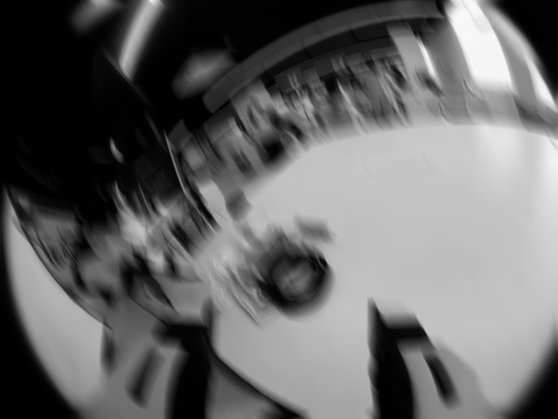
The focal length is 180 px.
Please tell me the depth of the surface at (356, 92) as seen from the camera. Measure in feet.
8.4
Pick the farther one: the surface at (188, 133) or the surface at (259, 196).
surface at (188, 133)
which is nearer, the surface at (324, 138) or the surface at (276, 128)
surface at (324, 138)
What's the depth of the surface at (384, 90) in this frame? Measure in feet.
6.3
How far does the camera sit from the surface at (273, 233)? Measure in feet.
1.3
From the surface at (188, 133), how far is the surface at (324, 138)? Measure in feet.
14.8
